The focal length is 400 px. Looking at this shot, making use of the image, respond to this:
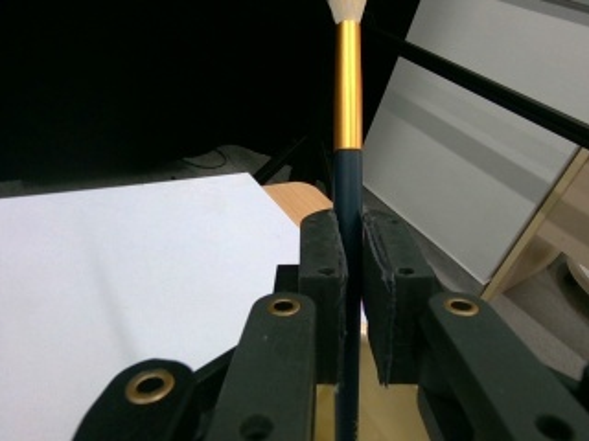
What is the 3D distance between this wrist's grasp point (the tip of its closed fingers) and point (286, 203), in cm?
38.1

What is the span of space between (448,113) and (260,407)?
4.829ft

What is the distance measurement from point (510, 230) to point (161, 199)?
46.74 inches

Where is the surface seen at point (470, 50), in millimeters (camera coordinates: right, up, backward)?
(554, 536, -1223)

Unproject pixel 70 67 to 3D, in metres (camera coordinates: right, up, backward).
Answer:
(-0.506, 0.350, -0.931)

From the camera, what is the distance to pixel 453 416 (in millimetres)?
62

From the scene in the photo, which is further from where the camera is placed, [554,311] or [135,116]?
[554,311]

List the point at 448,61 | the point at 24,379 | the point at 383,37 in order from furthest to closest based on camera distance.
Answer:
the point at 383,37 > the point at 448,61 > the point at 24,379

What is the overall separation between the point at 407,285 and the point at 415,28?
1.512 meters

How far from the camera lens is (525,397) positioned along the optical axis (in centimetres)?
4.6

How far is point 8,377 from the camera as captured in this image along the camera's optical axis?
0.236 metres

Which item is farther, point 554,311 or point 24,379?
point 554,311

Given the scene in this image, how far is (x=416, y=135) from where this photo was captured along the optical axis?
58.15 inches

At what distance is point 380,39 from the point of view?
1.135 m

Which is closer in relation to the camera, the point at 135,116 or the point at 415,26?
the point at 135,116

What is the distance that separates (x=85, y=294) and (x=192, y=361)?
9.4cm

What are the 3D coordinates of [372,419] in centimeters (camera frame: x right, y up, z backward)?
(3.7, -9.5, -18.8)

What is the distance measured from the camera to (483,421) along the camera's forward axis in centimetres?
4.7

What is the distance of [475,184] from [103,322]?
1.294m

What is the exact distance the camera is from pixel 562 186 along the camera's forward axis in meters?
1.113

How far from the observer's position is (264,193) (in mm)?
459

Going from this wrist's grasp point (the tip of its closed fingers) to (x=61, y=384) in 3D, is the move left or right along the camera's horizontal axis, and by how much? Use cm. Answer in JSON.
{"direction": "left", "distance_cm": 14.9}

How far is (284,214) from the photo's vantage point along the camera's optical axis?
1.436 feet

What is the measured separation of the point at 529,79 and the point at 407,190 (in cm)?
58.2

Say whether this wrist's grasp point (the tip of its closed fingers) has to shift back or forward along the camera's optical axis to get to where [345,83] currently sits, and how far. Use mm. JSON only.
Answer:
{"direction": "back", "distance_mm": 21}

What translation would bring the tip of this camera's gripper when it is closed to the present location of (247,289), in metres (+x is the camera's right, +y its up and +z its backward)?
(-0.053, -0.051, -0.223)

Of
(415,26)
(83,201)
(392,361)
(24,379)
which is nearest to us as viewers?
(392,361)
